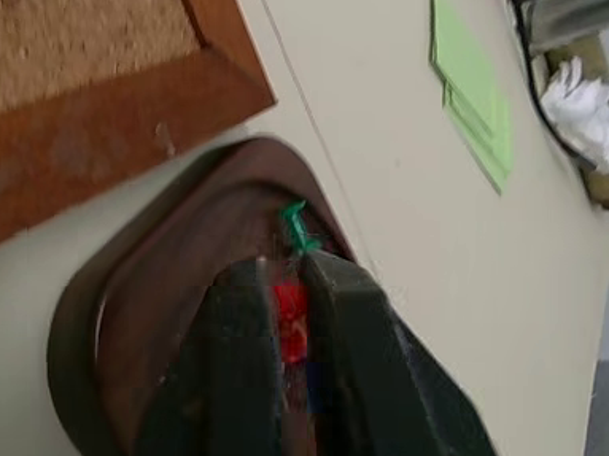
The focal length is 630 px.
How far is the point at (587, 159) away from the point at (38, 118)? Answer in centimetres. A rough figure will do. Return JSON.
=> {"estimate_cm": 55}
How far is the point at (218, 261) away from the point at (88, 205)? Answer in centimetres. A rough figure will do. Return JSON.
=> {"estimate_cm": 3}
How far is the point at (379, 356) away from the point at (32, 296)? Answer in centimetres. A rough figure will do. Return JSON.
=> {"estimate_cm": 6}
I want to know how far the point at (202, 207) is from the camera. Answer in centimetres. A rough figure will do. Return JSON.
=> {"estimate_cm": 13}
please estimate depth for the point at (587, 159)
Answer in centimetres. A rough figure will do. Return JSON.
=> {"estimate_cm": 56}
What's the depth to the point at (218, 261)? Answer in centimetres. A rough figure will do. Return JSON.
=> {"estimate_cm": 13}
